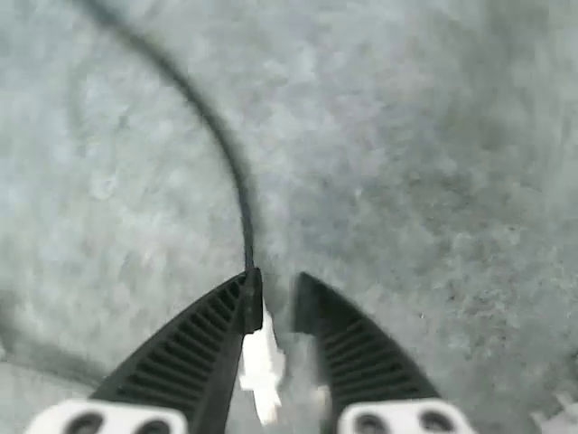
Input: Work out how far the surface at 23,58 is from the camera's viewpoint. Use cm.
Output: About 14.5 cm
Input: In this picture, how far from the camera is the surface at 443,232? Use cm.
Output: About 15.9 cm
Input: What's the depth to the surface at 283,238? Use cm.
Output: About 15.5 cm
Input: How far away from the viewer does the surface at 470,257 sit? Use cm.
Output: About 16.0 cm
